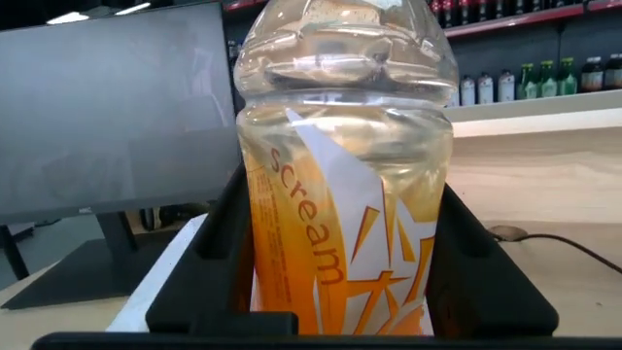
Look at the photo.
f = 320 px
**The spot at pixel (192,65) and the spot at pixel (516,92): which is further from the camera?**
spot at pixel (516,92)

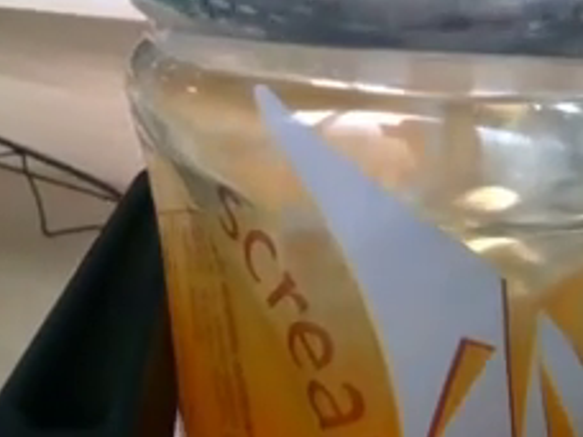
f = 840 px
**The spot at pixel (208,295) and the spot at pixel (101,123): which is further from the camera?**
spot at pixel (101,123)

